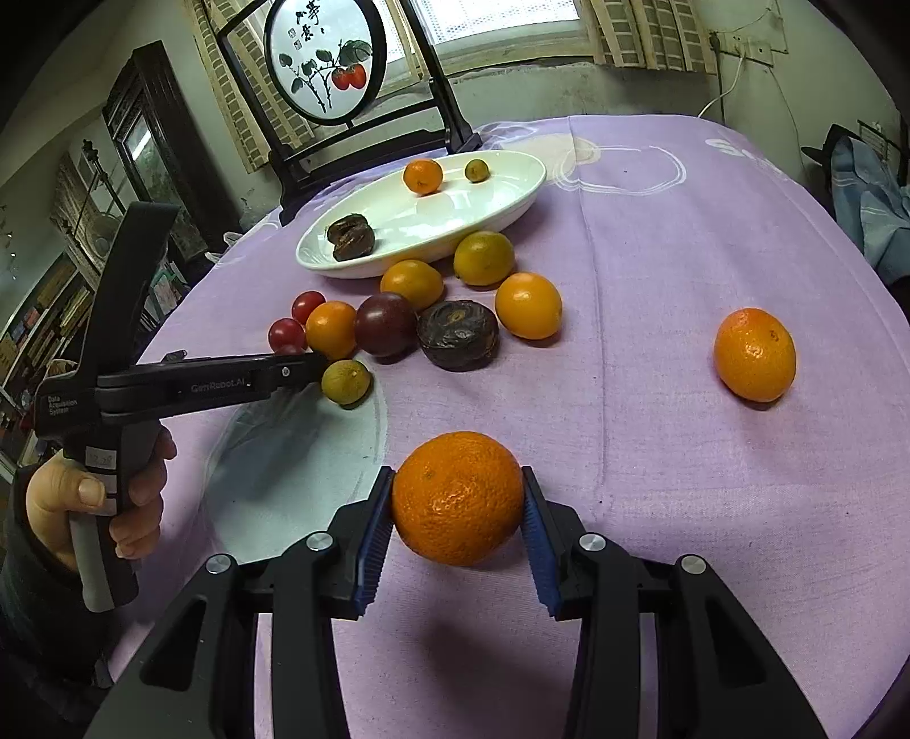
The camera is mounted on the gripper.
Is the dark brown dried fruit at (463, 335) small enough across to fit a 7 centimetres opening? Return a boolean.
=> True
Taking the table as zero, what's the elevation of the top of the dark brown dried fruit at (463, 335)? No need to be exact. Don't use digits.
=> Two centimetres
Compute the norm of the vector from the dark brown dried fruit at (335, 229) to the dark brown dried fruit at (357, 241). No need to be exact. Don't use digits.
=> Five centimetres
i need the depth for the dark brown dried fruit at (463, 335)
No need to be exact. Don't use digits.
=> Eighteen centimetres
